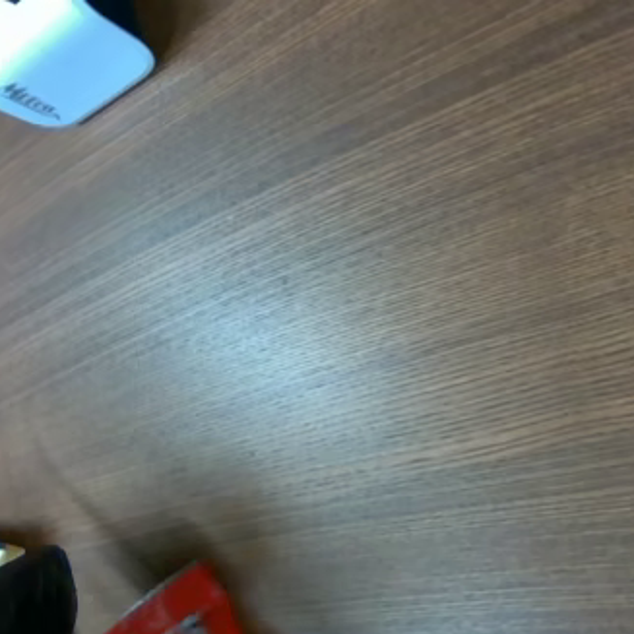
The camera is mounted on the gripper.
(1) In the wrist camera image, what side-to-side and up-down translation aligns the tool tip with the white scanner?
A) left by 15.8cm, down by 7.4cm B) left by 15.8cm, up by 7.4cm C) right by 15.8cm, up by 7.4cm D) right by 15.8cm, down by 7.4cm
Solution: B
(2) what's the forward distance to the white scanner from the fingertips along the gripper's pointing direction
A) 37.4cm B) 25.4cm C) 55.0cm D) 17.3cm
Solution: B
